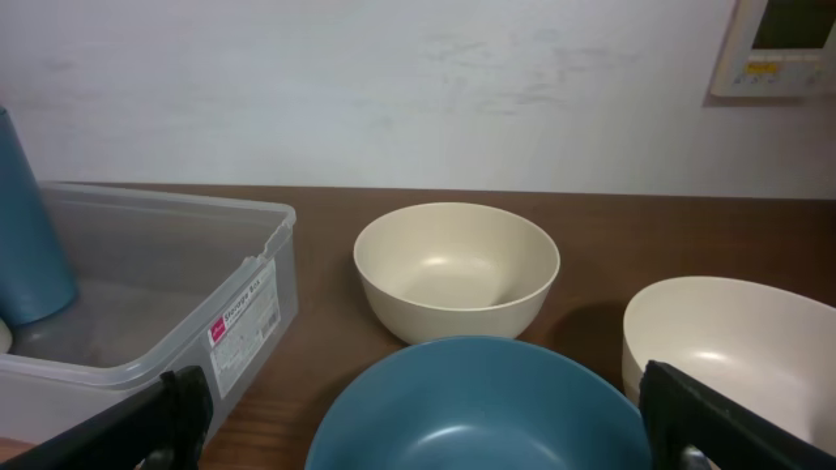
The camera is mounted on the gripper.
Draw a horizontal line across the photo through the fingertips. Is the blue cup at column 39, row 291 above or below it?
Above.
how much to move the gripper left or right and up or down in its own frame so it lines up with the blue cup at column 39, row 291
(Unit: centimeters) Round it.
Left by 33 cm, down by 13 cm.
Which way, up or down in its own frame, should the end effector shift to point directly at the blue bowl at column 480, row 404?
Down.
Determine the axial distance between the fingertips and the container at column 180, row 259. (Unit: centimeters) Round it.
26 cm.
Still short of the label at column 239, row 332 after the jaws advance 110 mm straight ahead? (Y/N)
Y.
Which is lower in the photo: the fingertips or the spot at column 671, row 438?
The spot at column 671, row 438.
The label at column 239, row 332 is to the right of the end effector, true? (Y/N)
N.
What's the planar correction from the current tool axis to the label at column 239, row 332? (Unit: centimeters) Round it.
Left by 11 cm, down by 10 cm.
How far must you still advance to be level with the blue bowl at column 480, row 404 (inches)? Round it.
5 in.
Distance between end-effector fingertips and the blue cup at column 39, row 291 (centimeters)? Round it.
42 cm.
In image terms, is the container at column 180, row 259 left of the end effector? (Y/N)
Y.
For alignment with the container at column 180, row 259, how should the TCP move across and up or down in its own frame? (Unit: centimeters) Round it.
Left by 21 cm, down by 11 cm.
